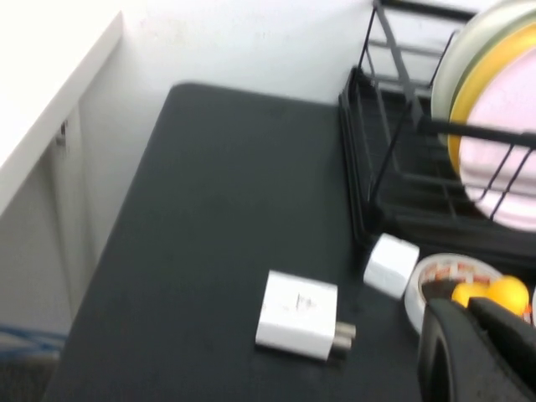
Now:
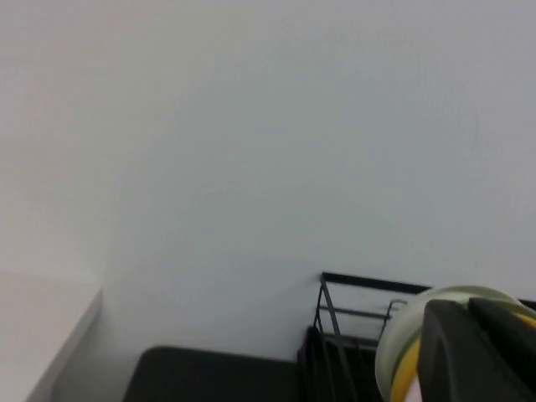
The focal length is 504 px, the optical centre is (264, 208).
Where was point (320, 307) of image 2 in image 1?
[369, 41]
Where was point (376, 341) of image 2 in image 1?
[429, 83]
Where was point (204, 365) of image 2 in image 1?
[238, 102]
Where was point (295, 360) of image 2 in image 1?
[336, 103]
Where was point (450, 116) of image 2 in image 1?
out of view
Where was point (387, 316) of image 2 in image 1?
[444, 51]
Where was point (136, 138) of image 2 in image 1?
out of view
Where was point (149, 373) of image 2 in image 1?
[179, 105]
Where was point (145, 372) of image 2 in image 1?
[175, 103]
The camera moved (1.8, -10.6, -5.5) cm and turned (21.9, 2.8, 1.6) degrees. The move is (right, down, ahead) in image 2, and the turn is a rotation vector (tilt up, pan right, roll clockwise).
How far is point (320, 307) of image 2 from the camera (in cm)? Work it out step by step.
In image 1: (369, 41)
Lens distortion: small
With the camera's turn undone = (369, 41) rotated by (-21.9, -2.8, -1.6) degrees = (337, 238)
Shift in y = 238 − 307 = -69 px
Pixels from centre = 238 − 208 = 30 px
Depth = (focal length × move down − pixels from centre × move ahead) ÷ shift = (504 × (-10.6) − 30 × (-5.5)) ÷ (-69) = (-5342.4 − (-165)) ÷ (-69) = -5177.4 ÷ (-69) = 75.0 cm
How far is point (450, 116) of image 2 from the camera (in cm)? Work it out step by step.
In image 1: out of view, so can't triangulate
Estimated depth ≈ 64.8 cm
